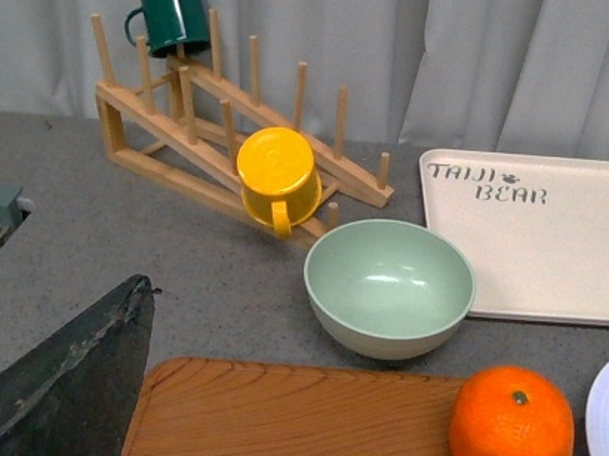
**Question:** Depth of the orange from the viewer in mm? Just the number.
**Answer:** 343

